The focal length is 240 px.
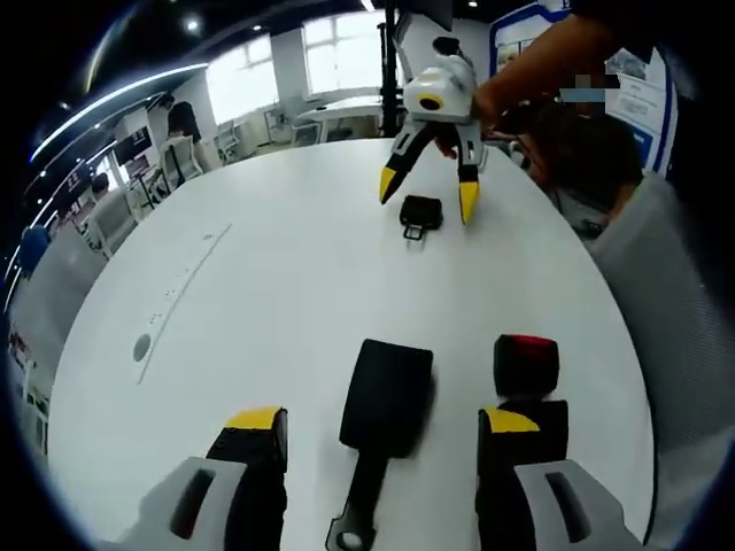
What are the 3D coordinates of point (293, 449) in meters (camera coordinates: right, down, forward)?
(-0.062, 0.110, 0.141)

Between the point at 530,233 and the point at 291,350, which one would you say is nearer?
the point at 291,350

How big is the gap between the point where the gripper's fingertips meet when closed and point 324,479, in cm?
7.9

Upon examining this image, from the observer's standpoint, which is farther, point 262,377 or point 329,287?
point 329,287

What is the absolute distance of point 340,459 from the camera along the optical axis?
0.451 ft

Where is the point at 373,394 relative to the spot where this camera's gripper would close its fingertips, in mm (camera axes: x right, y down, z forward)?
(-7, 2, 26)

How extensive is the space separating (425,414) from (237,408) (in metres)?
0.150

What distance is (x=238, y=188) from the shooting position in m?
0.461

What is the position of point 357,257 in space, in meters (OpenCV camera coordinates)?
(-0.024, -0.041, 0.263)

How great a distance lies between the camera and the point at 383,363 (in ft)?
0.501

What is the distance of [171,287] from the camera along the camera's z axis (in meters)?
0.263

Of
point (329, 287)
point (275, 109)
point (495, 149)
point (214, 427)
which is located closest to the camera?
point (214, 427)

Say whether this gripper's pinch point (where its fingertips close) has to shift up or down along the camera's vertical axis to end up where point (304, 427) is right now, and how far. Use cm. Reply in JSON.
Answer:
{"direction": "down", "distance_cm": 3.8}

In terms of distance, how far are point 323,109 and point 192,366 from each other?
2023mm

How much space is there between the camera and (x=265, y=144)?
3.232 metres

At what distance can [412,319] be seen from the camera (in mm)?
208

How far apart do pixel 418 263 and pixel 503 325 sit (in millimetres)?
108

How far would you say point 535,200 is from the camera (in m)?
0.341

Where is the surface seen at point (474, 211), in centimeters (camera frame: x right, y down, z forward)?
(13.6, -12.0, 31.4)

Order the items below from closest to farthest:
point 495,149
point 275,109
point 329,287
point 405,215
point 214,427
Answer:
point 214,427 < point 329,287 < point 405,215 < point 495,149 < point 275,109

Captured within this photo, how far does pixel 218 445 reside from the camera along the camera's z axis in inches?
2.49

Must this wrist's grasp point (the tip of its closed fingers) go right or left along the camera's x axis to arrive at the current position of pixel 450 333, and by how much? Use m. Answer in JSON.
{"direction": "right", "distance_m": 0.056}

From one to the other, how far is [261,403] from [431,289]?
182mm

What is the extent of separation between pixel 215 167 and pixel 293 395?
3.716 metres

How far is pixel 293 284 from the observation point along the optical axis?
24.5cm

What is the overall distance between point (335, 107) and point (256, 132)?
2.635 m

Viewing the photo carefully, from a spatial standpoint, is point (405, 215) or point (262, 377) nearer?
point (262, 377)
